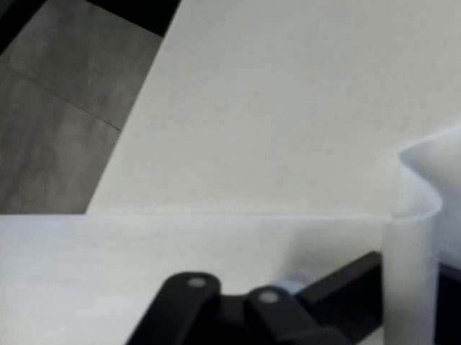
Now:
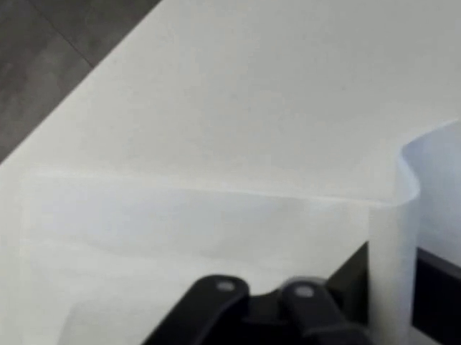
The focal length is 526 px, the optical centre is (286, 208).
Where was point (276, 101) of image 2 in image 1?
hidden
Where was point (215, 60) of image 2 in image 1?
[144, 283]
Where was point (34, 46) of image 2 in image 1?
[52, 123]
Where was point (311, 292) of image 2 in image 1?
on the gripper
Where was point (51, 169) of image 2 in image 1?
out of view
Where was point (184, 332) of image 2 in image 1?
on the gripper
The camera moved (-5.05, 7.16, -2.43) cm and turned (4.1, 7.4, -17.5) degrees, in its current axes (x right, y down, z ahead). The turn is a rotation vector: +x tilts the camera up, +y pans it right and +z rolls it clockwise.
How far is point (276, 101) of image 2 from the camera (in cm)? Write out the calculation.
Same point in image 1: hidden, so can't triangulate
Depth ~ 18.8 cm
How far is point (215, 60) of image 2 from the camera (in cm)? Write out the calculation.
Same point in image 1: (144, 283)
Lens distortion: small
Corrected for the turn = (144, 283) rotated by (-4.1, -7.4, 17.5) degrees = (44, 266)
Parallax in y = 266 - 60 = 206 px
Pixels from centre = 266 - 208 = 58 px
Depth = (focal length * move down - pixels from centre * move ahead) / parallax = (526 * 7.16 - 58 * (-2.43)) / 206 = (3766.16 - (-140.94)) / 206 = 3907.1 / 206 = 19.0 cm
